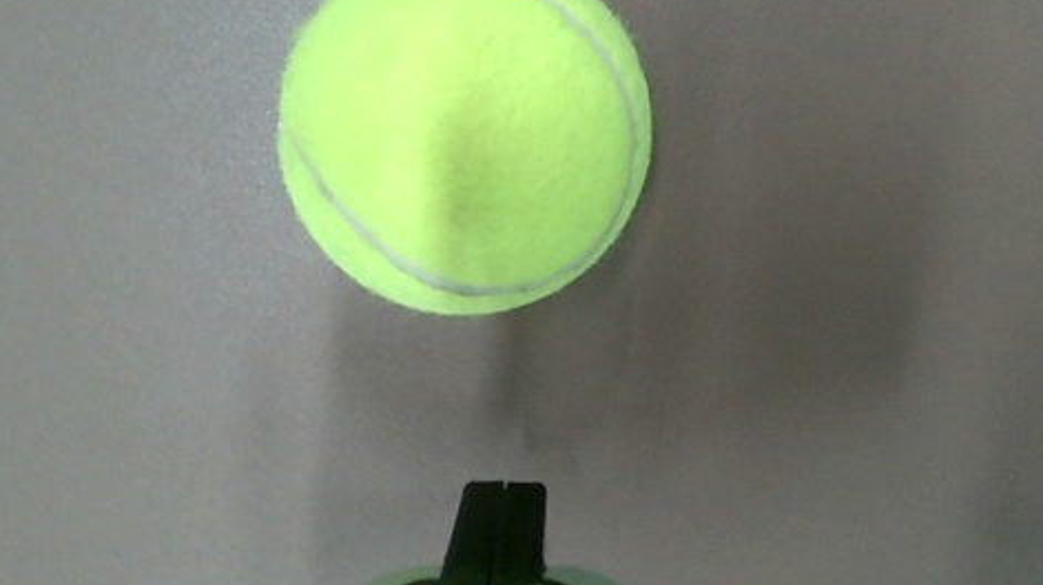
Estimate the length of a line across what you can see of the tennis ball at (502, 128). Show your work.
Physical size ≈ 6.1 cm
Endpoints: (280, 128), (649, 128)
Apparent size = 649 - 280 = 369 px
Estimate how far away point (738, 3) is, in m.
0.175
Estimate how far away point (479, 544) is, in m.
0.137
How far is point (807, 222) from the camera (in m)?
0.182
